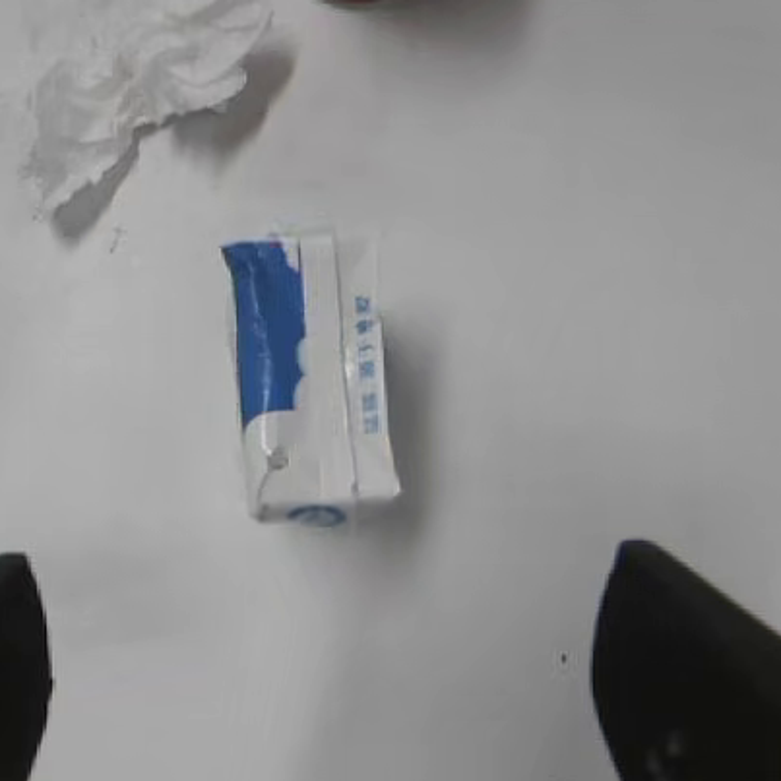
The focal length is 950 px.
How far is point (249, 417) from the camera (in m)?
0.21
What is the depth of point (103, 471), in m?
0.31
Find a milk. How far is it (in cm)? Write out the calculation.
Location: (309, 380)
Edge pixels: (236, 387), (385, 372)
Span in the image = √((385 − 236)² + (387 − 372)²) = 150 px
Actual span ≈ 3.4 cm
Depth = focal length × actual span / span in the image = 950 × 3.4 / 150 = 21.5 cm
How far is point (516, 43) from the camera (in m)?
0.32
